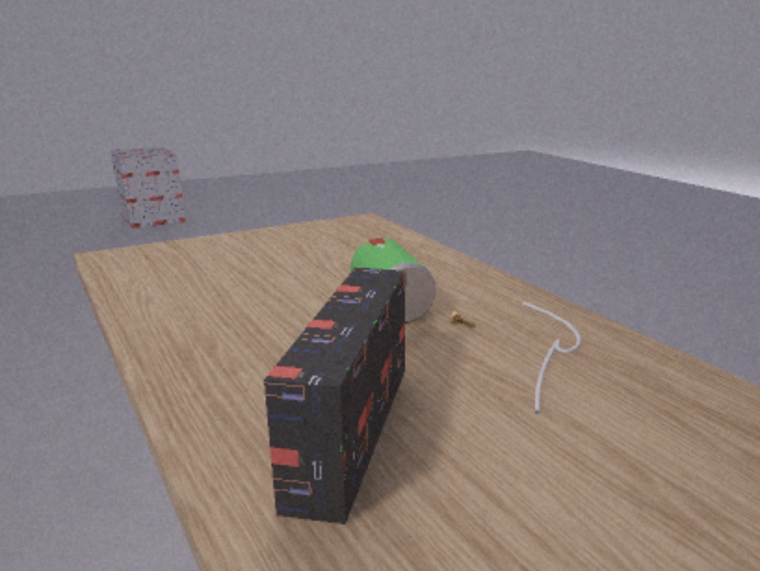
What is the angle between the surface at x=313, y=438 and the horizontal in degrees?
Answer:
Approx. 90 degrees
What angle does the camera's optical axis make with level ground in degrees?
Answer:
Approx. 21 degrees
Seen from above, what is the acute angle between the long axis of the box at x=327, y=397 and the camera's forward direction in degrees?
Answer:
Approx. 13 degrees
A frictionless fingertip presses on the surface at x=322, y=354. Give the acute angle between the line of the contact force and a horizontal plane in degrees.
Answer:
Approx. 90 degrees
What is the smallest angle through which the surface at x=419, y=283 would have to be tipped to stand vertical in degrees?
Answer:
Approx. 1 degree
